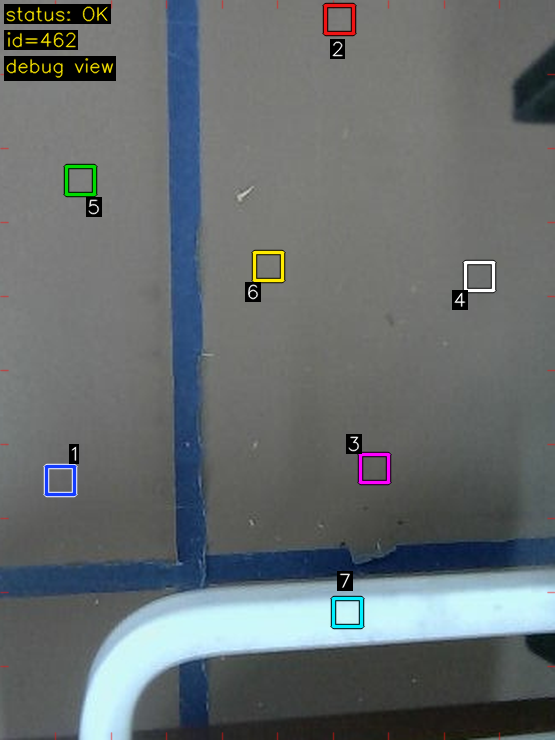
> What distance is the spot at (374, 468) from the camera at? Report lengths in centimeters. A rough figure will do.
27 cm.
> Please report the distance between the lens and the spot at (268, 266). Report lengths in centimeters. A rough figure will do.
26 cm.
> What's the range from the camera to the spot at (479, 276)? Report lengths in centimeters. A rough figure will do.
27 cm.
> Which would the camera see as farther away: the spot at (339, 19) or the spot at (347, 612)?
The spot at (339, 19).
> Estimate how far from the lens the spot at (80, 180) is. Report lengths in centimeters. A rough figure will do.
24 cm.
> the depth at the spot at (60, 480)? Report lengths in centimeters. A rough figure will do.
25 cm.
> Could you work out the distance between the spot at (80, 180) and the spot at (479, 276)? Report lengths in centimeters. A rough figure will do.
13 cm.
